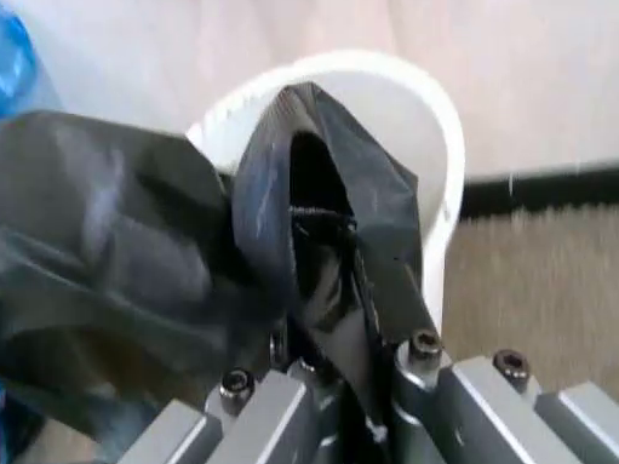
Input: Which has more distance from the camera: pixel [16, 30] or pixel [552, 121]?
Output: pixel [16, 30]
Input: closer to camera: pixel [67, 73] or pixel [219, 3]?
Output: pixel [219, 3]
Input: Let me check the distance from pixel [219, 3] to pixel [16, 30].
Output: 12.6 inches
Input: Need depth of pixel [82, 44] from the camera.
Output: 21.7 inches
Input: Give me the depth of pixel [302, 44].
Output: 19.2 inches
